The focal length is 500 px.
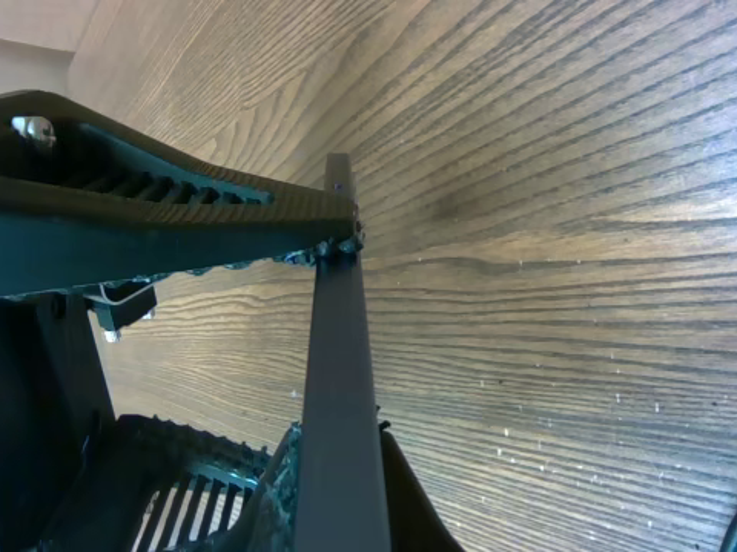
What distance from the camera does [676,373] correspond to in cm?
16.7

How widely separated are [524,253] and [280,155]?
188mm

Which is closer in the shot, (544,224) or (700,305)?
(700,305)

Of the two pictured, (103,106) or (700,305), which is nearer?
(700,305)

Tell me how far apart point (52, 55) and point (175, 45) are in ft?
1.307

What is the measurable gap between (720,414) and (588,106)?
111 millimetres

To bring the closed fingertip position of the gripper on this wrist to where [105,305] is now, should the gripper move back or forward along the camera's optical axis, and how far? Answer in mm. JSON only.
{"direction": "forward", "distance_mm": 65}

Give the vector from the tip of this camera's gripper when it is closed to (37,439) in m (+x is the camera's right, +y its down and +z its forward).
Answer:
(-0.079, 0.006, 0.026)

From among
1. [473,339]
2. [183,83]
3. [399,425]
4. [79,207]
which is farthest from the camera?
[183,83]

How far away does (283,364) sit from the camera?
35.4cm

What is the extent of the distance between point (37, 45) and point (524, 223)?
75.8 cm

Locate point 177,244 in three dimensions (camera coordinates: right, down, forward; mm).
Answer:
(-29, -5, 74)

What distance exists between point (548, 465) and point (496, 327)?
60 mm

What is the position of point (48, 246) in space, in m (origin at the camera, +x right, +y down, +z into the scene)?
(-0.044, -0.004, 0.067)

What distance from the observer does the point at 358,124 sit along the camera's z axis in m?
0.269

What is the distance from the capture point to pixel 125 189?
9.6 cm

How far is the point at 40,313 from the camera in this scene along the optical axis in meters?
0.117

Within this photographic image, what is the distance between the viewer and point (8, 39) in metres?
0.643

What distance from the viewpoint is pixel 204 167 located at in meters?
0.098

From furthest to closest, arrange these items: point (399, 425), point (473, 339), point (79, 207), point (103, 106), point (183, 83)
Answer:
1. point (103, 106)
2. point (183, 83)
3. point (399, 425)
4. point (473, 339)
5. point (79, 207)

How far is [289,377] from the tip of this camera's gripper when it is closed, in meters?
0.262

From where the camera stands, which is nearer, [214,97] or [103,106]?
[214,97]

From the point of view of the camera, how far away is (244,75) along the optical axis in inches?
13.88

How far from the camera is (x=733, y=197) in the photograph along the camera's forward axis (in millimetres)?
150

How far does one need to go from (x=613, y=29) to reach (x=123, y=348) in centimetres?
67.3

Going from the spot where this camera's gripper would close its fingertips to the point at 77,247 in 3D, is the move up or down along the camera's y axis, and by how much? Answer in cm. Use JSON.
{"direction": "up", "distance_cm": 3.8}

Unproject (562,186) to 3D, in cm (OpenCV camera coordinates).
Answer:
(7.3, -3.4, 18.9)
